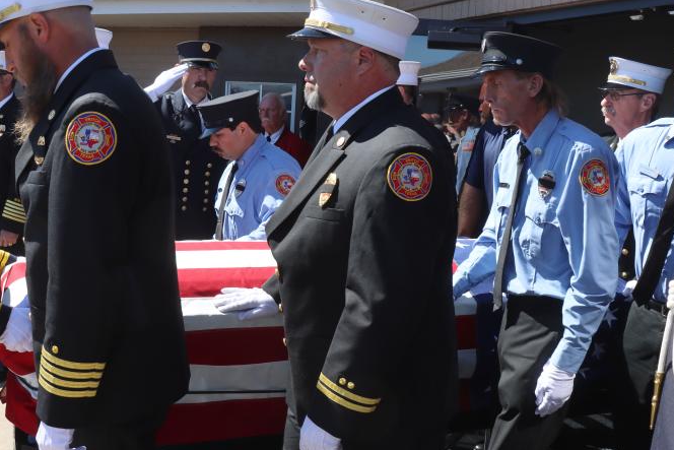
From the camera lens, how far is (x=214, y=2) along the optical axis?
942 centimetres

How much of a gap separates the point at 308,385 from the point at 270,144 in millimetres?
2387

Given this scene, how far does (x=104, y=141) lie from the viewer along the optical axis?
196 cm

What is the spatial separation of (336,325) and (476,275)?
3.69 ft

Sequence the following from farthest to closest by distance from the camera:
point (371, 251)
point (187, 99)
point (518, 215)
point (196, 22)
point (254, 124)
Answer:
point (196, 22), point (187, 99), point (254, 124), point (518, 215), point (371, 251)

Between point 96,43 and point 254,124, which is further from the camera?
point 254,124

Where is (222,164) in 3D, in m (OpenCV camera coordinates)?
(-0.80, -0.42, 5.68)

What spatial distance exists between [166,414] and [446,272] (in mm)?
886

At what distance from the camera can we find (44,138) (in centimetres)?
208

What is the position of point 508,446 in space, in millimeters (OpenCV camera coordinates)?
(578, 748, 2710)

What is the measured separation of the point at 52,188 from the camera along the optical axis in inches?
77.3

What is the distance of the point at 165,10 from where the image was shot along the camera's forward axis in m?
9.68

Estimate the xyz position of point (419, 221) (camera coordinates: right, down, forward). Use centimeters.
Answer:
(20, -1, 196)

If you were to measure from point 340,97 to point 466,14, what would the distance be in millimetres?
5446

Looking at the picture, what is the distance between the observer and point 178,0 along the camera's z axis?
9.59 metres

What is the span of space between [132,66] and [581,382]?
366 inches

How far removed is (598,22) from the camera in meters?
8.68

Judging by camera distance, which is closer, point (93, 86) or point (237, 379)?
point (93, 86)

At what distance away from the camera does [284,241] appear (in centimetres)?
218

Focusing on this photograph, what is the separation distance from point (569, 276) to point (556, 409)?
17.5 inches

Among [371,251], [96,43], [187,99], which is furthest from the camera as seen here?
[187,99]

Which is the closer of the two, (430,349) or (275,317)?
(430,349)

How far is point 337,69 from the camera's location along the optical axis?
7.43 feet
